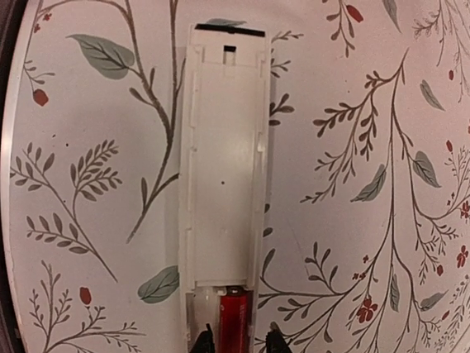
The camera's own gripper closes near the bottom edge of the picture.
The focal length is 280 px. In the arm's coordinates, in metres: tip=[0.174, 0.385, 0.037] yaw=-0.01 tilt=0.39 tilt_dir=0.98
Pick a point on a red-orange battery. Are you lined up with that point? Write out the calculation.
Red-orange battery: at (233, 303)
Going straight down, the gripper lands at: (236, 332)
Gap right in the picture ≈ 0.000 m
Gap up in the picture ≈ 0.013 m
Picture right, in the arm's axes = (cos(yaw), sin(yaw)) = (cos(-0.01), sin(-0.01)) = (1.000, -0.010)
Picture up, in the arm's axes = (-sin(yaw), cos(yaw)) = (0.010, 1.000)
Move = gap right × picture right + gap up × picture up = 0.000 × (1.000, -0.010) + 0.013 × (0.010, 1.000) = (0.000, 0.013) m
Goal = tip + move = (0.174, 0.385) + (0.000, 0.013) = (0.174, 0.398) m
Distance to move = √(0.000² + 0.013²) = 0.013 m
Lined up (within 0.02 m)? 0.013 < 0.02, so yes
